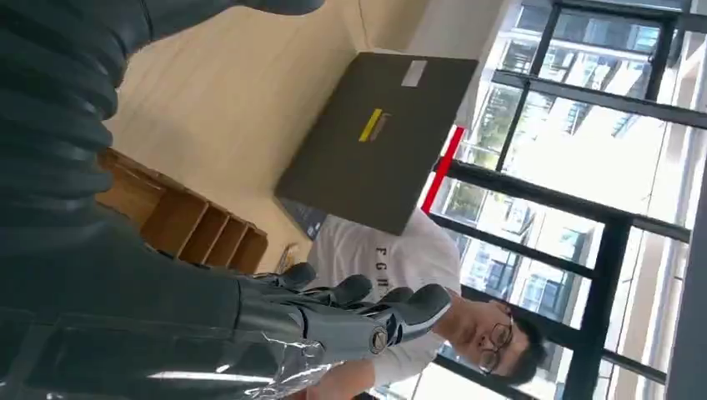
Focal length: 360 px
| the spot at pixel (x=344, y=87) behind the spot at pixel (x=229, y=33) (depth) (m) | 0.267 |
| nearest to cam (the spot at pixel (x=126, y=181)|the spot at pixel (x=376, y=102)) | spot at pixel (x=126, y=181) |
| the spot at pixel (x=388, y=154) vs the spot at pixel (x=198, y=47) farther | spot at pixel (x=388, y=154) |
